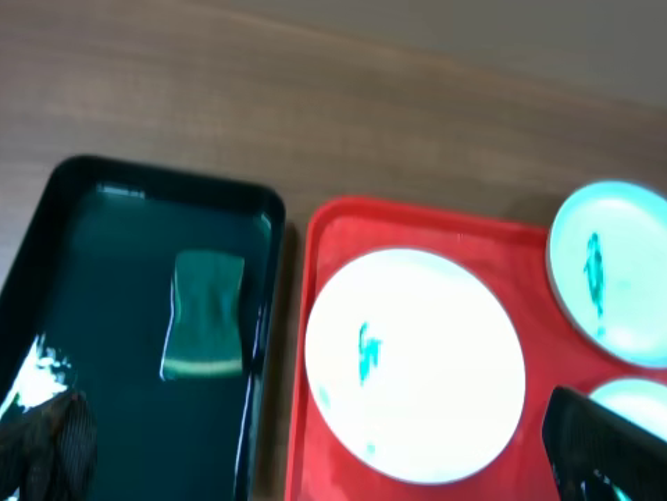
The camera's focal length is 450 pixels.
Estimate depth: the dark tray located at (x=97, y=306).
346mm
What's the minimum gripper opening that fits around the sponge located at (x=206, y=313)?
49mm
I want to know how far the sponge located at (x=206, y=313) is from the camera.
334mm
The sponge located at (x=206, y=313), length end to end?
96mm
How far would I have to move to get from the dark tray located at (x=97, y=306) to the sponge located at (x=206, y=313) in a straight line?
88mm
